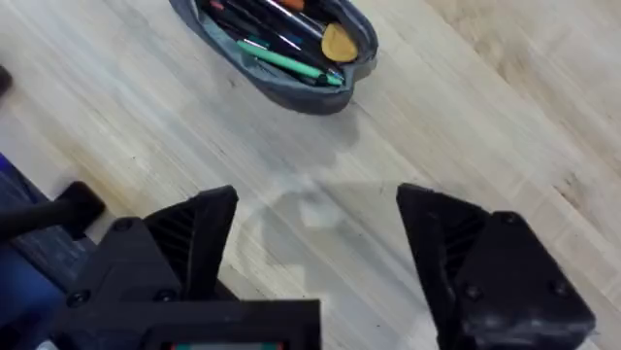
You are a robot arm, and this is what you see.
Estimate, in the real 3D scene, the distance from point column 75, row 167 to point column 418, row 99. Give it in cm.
Just about 39.0 centimetres.

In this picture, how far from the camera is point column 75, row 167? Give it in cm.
The depth is 39.7 centimetres.

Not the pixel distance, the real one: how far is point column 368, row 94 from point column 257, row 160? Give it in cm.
That's roughly 14.2 centimetres.

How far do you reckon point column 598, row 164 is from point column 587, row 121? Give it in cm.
roughly 4.9 centimetres

